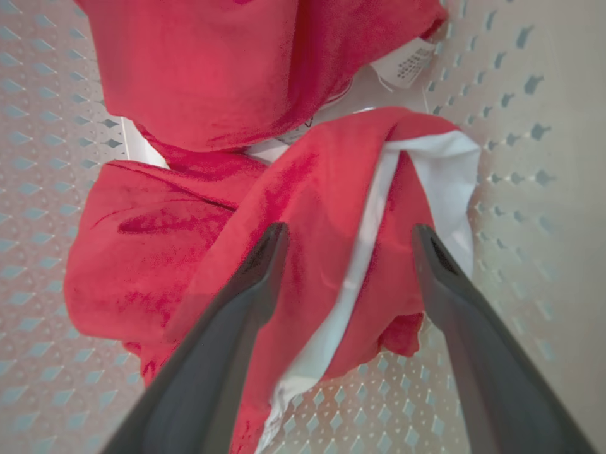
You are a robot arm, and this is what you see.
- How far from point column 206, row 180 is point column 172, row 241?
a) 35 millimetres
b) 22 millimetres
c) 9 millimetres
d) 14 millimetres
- a)
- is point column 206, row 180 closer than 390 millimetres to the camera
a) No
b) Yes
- b)
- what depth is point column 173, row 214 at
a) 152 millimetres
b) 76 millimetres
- a)
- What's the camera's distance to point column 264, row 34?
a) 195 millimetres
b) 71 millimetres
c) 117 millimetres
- c)
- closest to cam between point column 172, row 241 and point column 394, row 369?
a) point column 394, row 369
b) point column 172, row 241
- b)
